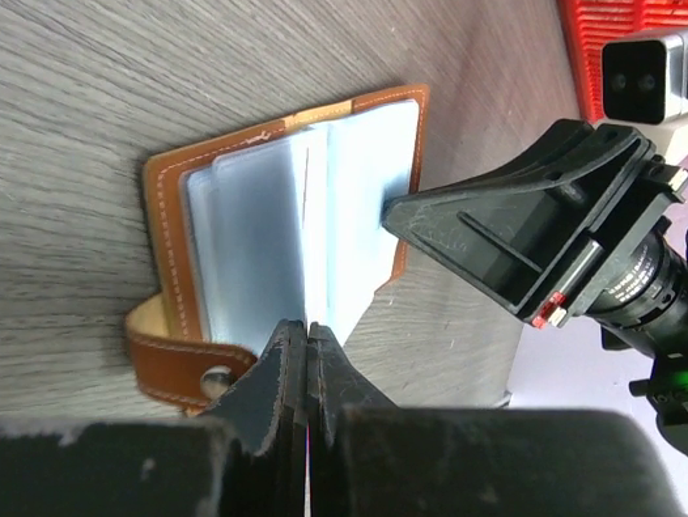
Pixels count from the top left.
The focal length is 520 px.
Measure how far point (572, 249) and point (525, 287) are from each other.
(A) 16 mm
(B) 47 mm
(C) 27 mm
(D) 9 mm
C
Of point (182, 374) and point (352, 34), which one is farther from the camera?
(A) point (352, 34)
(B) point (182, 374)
A
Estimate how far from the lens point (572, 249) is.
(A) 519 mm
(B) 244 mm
B
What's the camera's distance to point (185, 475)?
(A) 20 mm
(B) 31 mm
B
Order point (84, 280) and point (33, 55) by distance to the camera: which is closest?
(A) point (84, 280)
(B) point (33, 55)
B
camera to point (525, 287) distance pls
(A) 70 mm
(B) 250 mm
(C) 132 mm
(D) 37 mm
B
